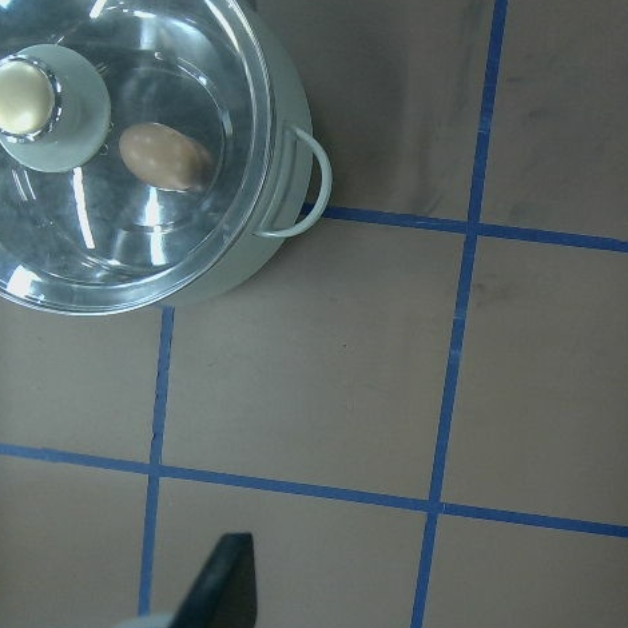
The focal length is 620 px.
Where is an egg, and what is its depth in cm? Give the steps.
Location: (158, 154)
Endpoints: (151, 185), (178, 131)
Size in the image = sqrt((178 - 151)**2 + (185 - 131)**2) = 60 px
Actual size ~ 4.1 cm
Distance from the camera = focal length * actual size / size in the image = 620 * 4.1 / 60 = 42.4 cm
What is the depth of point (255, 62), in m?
0.370
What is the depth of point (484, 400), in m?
0.516
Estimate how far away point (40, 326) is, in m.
0.528
